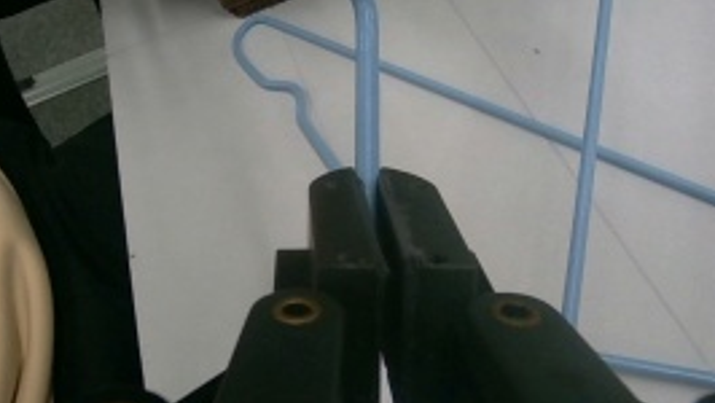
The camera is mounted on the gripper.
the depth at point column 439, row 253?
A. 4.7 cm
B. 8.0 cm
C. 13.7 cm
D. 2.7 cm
B
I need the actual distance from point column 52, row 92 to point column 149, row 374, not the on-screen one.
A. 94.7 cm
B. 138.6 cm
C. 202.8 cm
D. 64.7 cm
B
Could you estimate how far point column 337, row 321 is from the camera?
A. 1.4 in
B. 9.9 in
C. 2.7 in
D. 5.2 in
C
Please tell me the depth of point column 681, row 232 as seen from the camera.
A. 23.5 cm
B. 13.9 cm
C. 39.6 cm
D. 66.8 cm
A
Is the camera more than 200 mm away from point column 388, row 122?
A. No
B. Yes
B
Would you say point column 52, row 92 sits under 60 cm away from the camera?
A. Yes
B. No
B
